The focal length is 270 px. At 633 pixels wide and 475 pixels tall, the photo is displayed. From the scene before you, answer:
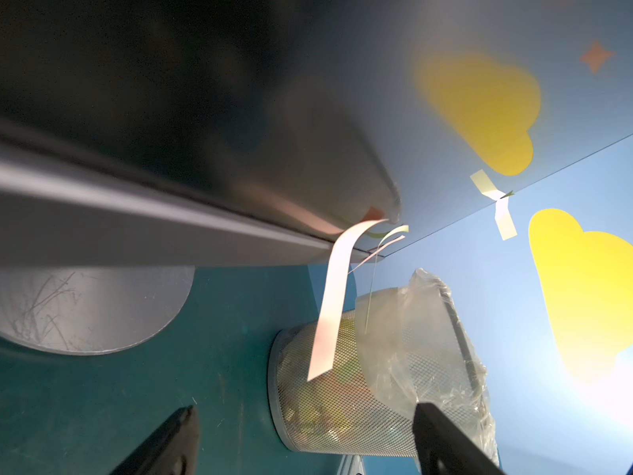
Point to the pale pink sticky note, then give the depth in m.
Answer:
(330,304), 0.109 m

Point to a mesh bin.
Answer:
(344, 395)

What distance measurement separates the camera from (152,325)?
0.222 m

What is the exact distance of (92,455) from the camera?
0.168 metres

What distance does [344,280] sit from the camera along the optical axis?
0.115 meters

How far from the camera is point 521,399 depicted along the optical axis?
0.592 meters

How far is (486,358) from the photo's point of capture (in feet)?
2.014

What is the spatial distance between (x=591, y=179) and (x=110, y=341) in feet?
2.726

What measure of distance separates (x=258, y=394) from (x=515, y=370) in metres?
0.589

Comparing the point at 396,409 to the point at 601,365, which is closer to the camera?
the point at 396,409

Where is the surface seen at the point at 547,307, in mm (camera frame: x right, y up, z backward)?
(502, -143, -585)

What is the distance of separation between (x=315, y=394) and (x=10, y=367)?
29.2 centimetres

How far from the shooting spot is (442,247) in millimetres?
649

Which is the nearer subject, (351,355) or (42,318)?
(42,318)

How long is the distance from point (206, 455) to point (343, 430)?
17.1 cm

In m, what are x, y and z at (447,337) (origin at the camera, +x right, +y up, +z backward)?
(0.142, -0.102, -0.288)

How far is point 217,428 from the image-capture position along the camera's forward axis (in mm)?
270

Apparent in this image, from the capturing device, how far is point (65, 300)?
0.170 metres

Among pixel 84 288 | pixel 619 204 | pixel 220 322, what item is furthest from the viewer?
pixel 619 204
